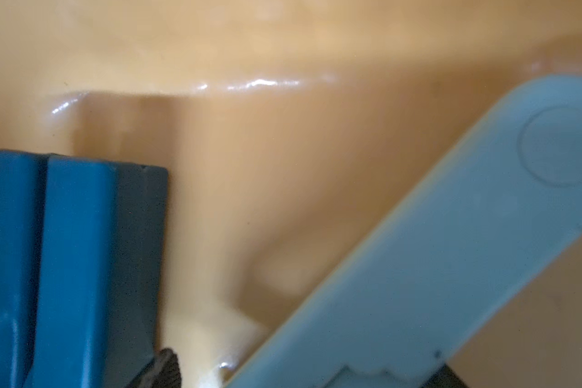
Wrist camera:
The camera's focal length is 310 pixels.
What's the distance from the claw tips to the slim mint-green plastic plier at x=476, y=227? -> 0.064 meters
